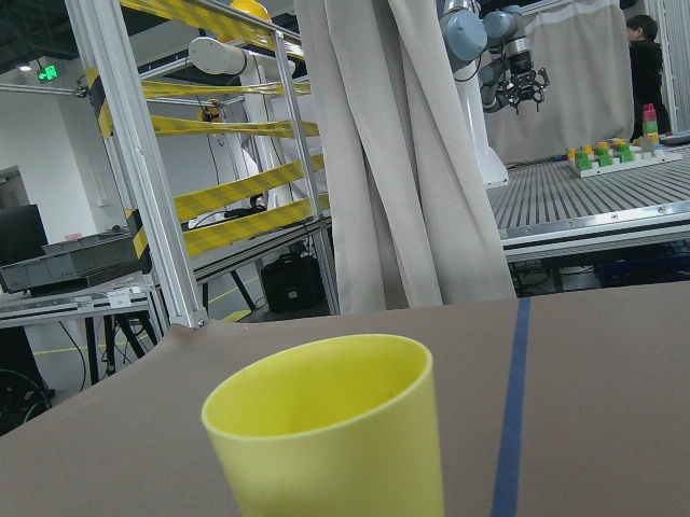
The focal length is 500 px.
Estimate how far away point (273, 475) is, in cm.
13.7
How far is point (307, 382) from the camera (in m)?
0.201
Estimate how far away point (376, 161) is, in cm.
101.4
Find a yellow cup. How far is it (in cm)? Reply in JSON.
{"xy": [321, 430], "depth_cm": 13.1}
